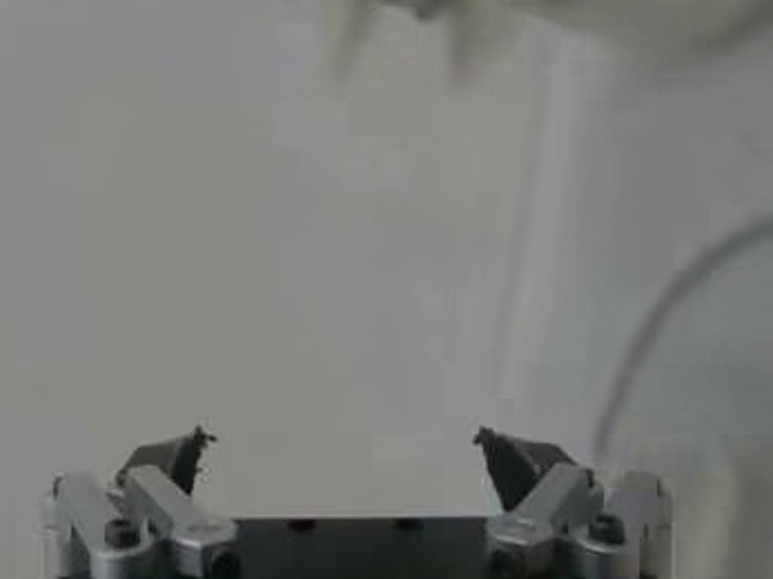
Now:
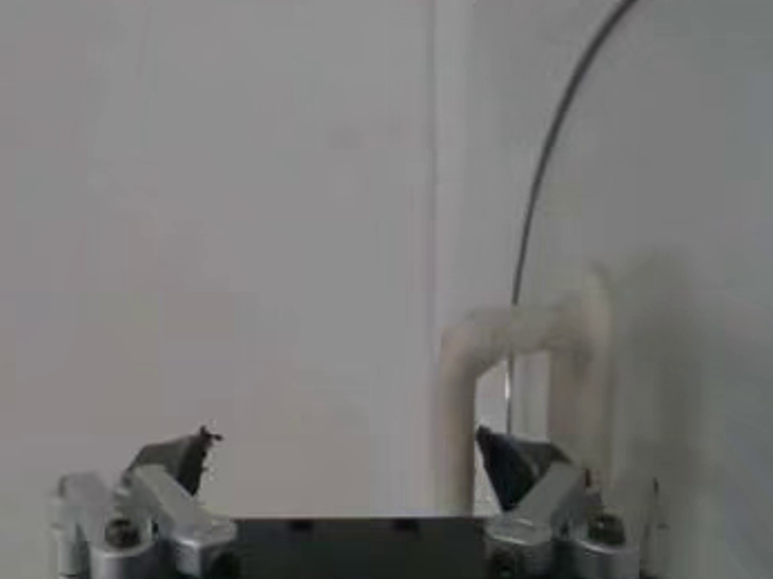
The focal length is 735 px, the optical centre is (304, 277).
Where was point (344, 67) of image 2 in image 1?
[447, 173]
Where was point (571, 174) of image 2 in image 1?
[668, 327]
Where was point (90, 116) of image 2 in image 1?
[224, 182]
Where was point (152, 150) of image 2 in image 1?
[273, 219]
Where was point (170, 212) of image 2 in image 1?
[279, 275]
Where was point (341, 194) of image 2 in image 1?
[428, 281]
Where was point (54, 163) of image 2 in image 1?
[187, 218]
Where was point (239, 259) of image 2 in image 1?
[332, 324]
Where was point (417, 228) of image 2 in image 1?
[490, 320]
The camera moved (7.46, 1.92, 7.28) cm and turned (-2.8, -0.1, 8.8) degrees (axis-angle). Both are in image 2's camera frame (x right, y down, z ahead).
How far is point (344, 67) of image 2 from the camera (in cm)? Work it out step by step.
In image 1: (447, 173)
Lens distortion: small
With the camera's turn undone = (447, 173) rotated by (2.8, 0.1, -8.8) degrees = (429, 115)
Parallax in x = 429 − 344 = 85 px
Pixels from centre = 429 − 304 = 125 px
Depth = (focal length × move right − pixels from centre × move ahead) / parallax = (735 × 7.46 − 125 × 7.28) / 85 = (5483.1 − 910) / 85 = 4573.1 / 85 = 53.8 cm
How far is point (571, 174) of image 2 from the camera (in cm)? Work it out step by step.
In image 1: (668, 327)
Lens distortion: small
With the camera's turn undone = (668, 327) rotated by (2.8, 0.1, -8.8) degrees = (670, 235)
Parallax in x = 670 − 571 = 99 px
Pixels from centre = 670 − 304 = 366 px
Depth = (focal length × move right − pixels from centre × move ahead) / parallax = (735 × 7.46 − 366 × 7.28) / 99 = (5483.1 − 2664.48) / 99 = 2818.62 / 99 = 28.5 cm
